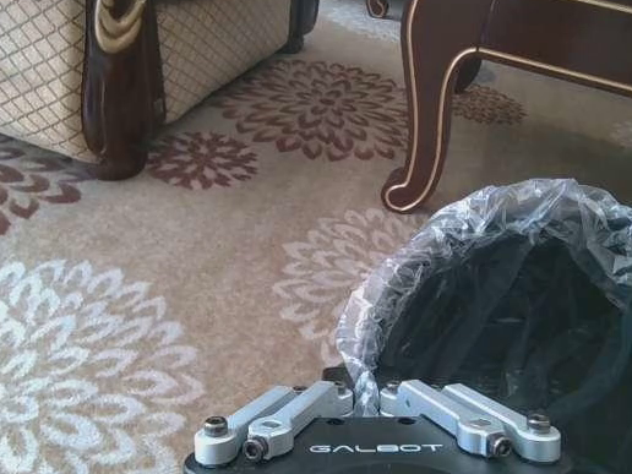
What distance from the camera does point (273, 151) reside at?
40.77 inches

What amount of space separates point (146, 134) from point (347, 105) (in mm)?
558

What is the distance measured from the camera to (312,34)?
166.6cm

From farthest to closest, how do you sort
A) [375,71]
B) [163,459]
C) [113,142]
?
[375,71] → [113,142] → [163,459]

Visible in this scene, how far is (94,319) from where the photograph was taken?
63.8 cm

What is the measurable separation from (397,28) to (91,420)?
5.733 ft

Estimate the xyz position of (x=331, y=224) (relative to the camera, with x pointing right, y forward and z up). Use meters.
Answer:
(0.028, 0.860, 0.021)

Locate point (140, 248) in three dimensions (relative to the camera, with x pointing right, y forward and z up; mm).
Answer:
(-271, 756, -18)

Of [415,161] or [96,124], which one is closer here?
[96,124]

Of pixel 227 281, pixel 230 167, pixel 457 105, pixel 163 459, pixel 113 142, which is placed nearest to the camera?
pixel 163 459

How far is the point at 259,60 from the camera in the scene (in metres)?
1.284

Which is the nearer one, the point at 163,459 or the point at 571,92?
the point at 163,459

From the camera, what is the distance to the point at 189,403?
558 mm

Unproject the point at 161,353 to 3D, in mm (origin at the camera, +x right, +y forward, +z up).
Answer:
(-195, 608, -147)

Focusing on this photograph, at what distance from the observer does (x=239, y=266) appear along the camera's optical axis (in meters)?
0.750

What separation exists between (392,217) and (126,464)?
59.6 centimetres

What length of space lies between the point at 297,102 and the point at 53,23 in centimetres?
62.7

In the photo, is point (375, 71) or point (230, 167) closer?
point (230, 167)

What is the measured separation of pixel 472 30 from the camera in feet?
2.304

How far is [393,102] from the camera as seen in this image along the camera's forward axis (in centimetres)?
131.9

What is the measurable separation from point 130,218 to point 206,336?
0.931ft

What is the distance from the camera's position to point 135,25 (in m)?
0.758

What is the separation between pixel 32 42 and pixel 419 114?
58.8cm
